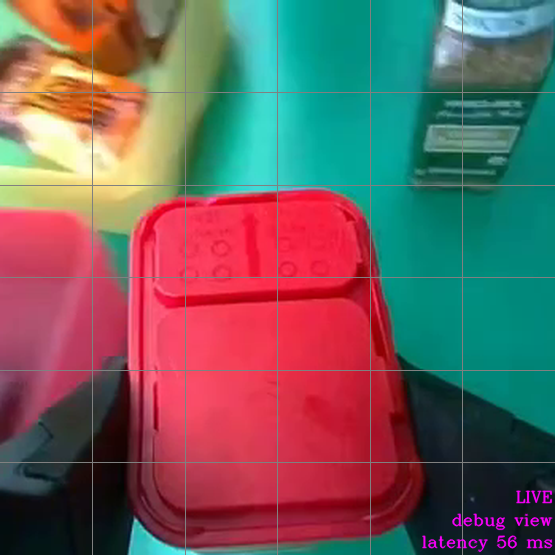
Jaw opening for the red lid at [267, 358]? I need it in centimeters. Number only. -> 4.5
